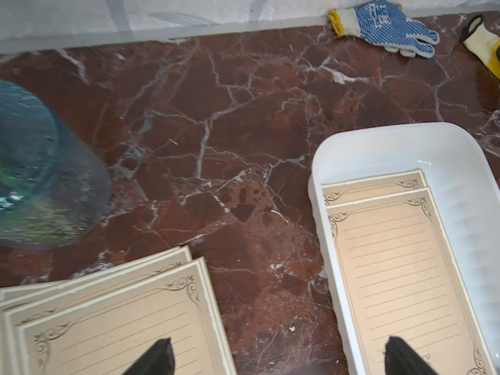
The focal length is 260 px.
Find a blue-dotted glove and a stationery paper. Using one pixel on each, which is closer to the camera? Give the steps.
Blue-dotted glove: at (375, 21), depth ≈ 45.5 cm
Stationery paper: at (351, 191), depth ≈ 37.4 cm
Depths: 37.4 < 45.5
Answer: stationery paper
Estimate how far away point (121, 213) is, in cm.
31.1
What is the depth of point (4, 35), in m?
0.34
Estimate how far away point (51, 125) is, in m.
0.22
